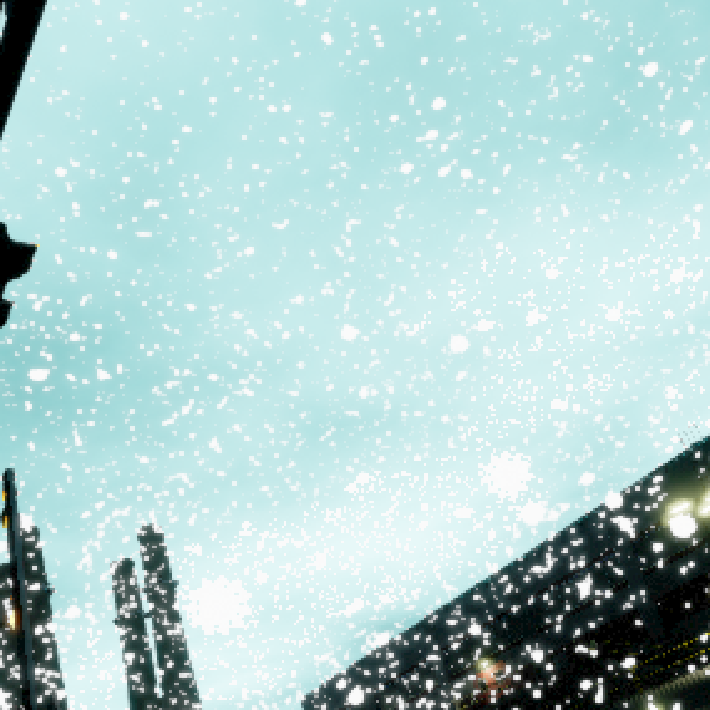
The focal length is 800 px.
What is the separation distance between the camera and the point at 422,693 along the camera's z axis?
48.1 metres

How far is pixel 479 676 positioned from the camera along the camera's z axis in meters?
44.1

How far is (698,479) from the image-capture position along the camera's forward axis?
3403 cm

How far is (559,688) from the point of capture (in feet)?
128

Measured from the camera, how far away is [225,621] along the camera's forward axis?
1.92m

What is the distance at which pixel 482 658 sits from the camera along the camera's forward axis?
4419 cm

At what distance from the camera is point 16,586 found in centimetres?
844
